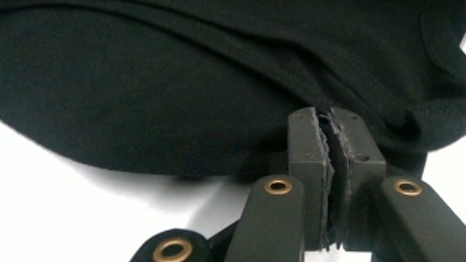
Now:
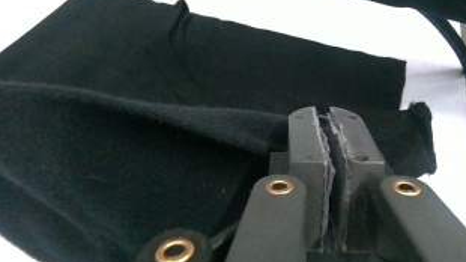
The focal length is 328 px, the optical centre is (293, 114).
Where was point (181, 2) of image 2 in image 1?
out of view
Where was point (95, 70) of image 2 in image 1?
out of view
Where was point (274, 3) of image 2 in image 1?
out of view
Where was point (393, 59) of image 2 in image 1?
out of view
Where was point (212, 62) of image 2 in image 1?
out of view
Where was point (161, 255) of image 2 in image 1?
on the gripper
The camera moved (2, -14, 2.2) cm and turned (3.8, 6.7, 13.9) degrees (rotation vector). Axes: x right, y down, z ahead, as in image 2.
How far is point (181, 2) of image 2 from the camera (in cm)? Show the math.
In image 1: out of view, so can't triangulate
Depth ≈ 32.0 cm
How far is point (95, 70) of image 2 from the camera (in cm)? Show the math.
In image 1: out of view, so can't triangulate
Depth ≈ 26.0 cm
